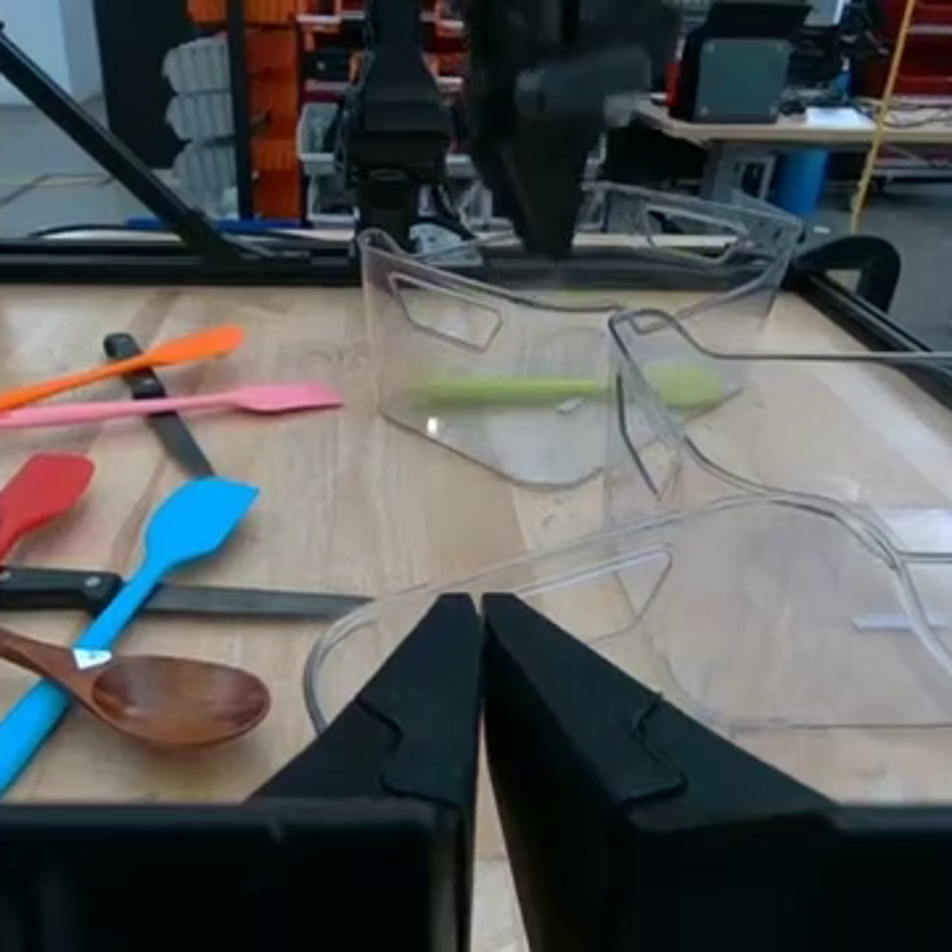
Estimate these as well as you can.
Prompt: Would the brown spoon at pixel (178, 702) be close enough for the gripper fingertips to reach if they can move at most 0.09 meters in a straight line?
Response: No

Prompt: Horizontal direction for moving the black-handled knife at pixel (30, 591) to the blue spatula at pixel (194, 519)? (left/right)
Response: Right

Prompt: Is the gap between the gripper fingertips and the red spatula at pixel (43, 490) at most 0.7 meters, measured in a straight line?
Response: Yes

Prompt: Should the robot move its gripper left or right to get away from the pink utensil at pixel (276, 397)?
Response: Right

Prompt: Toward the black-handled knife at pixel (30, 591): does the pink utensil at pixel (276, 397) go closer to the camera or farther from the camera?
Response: Closer

